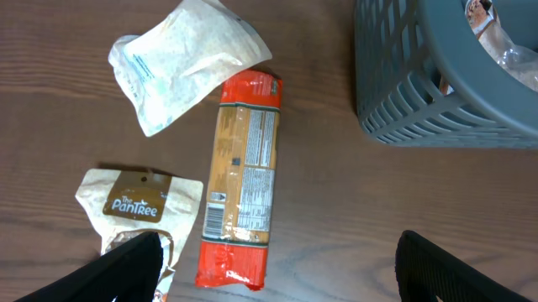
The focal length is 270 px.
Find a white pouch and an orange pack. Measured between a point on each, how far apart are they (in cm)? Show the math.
White pouch: pixel (174, 62), depth ~ 37.2 cm
Orange pack: pixel (232, 263), depth ~ 34.1 cm
Difference across the image ~ 27.6 cm
Depth difference = 37.2 - 34.1 = 3.1 cm
Distance = sqrt(difference across the image**2 + depth difference**2) = sqrt(27.6**2 + 3.1**2) = 27.8 cm
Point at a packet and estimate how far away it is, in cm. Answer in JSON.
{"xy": [135, 202], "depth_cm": 34.8}
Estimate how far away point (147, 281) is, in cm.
8.9
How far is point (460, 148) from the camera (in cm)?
38.7
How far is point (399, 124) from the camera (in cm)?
24.8
